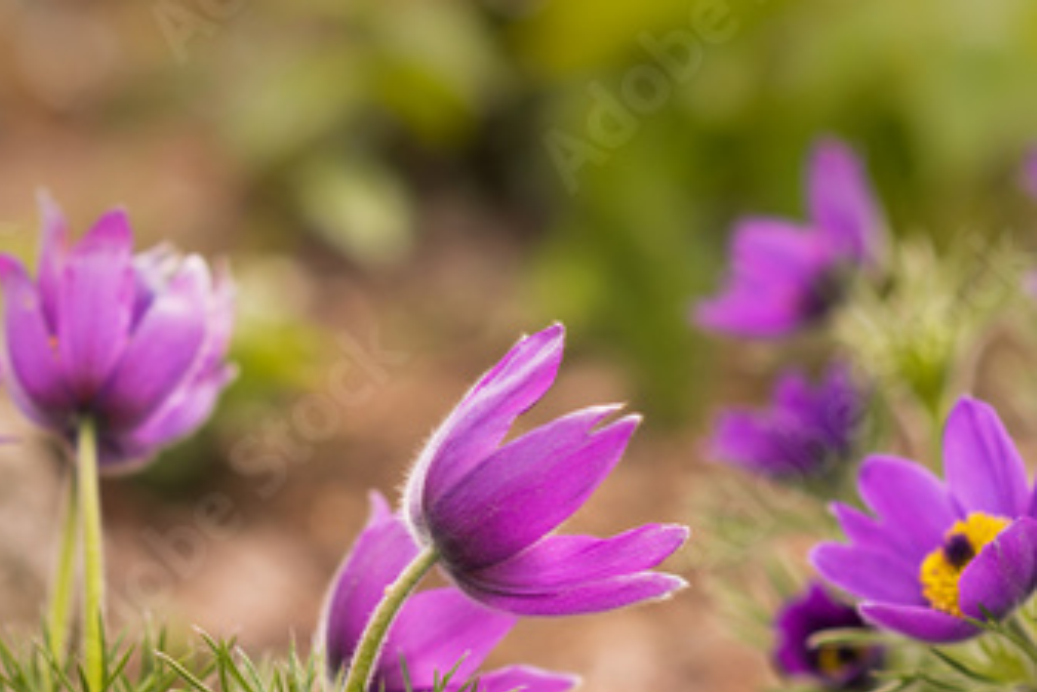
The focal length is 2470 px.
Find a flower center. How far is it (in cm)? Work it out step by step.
Position in the image: (955, 561)
Endpoints: (927, 601), (986, 515)
Apparent size = √((986 - 927)² + (601 - 515)²) = 104 px
Physical size ≈ 2.0 cm
Depth = focal length × physical size / apparent size = 2470 × 2.0 / 104 = 47.5 cm
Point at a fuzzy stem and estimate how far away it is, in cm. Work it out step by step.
Position in the image: (66, 576)
Endpoints: (56, 659), (75, 475)
Apparent size = √((75 - 56)² + (659 - 475)²) = 185 px
Physical size ≈ 3.4 cm
Depth = focal length × physical size / apparent size = 2470 × 3.4 / 185 = 45.4 cm
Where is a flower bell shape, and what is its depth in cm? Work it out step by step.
Position in the image: (530, 499)
Endpoints: (466, 395), (601, 610)
Apparent size = √((601 - 466)² + (610 - 395)²) = 254 px
Physical size ≈ 4.1 cm
Depth = focal length × physical size / apparent size = 2470 × 4.1 / 254 = 39.9 cm
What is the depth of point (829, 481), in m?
0.614
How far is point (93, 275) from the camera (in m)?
0.451
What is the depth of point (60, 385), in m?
0.454
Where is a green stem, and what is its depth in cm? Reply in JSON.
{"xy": [90, 555], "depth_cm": 43.8}
